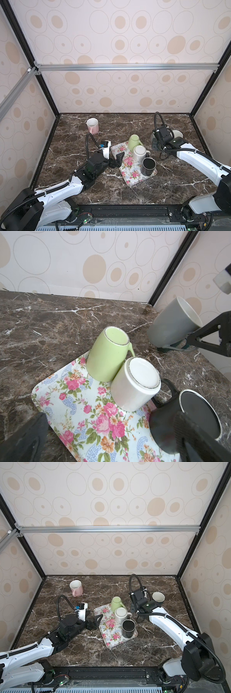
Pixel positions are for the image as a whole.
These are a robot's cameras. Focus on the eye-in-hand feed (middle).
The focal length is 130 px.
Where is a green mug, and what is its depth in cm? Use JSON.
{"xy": [106, 354], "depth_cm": 25.8}
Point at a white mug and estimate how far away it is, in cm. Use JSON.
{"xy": [134, 385], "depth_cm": 23.2}
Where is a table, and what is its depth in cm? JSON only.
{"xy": [27, 321], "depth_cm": 35.4}
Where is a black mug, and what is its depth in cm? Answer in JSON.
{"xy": [198, 406], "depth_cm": 22.9}
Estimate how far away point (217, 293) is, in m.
0.570
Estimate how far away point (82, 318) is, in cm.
45.0
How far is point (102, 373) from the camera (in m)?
0.286
